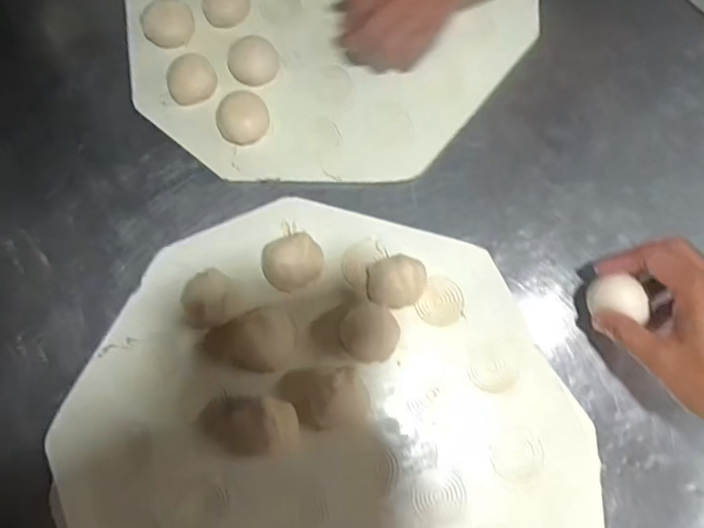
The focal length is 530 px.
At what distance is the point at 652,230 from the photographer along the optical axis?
0.490 meters

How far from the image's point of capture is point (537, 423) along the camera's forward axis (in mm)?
442

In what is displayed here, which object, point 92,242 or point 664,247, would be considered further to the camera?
point 92,242

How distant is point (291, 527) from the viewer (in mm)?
417

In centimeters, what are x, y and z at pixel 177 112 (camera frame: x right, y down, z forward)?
(-17.3, -15.0, 53.0)

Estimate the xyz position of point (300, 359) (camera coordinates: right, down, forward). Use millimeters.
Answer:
(-43, 80, 446)

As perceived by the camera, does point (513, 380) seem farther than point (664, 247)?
Yes

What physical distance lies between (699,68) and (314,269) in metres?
0.439

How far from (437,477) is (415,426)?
4.2cm

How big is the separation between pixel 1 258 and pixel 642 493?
596 millimetres

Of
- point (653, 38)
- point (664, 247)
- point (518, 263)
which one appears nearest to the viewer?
point (664, 247)

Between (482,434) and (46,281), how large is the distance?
411 millimetres

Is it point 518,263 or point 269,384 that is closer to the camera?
point 269,384

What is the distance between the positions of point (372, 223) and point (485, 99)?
169 mm

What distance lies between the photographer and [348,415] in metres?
0.426

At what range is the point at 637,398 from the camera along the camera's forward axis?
451mm

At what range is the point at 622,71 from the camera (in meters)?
0.536

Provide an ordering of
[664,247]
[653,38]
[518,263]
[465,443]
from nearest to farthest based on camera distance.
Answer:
[664,247] → [465,443] → [518,263] → [653,38]

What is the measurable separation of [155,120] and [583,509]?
52.0 cm

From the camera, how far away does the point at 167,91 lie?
21.23 inches

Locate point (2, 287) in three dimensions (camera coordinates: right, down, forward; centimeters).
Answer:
(-32.1, 2.1, 49.0)

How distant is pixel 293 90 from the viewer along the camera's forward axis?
52.7cm

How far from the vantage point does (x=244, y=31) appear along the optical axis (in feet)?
1.830
